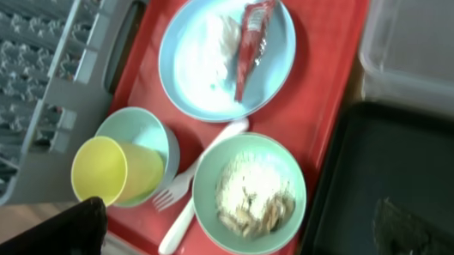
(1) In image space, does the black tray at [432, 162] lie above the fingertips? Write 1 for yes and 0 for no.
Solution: 1.
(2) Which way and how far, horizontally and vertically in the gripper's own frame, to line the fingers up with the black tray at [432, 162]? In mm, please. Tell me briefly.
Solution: You'd move 189mm to the right and 89mm down.
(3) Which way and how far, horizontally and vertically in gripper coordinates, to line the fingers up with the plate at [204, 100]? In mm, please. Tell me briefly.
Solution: Move 47mm to the left and 70mm down.
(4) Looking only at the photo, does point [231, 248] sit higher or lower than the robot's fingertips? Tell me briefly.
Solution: Point [231, 248] is lower in the photo.
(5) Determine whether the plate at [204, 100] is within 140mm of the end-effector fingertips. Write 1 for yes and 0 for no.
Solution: 0
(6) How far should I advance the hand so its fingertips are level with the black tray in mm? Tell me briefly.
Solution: That'd be 155mm.
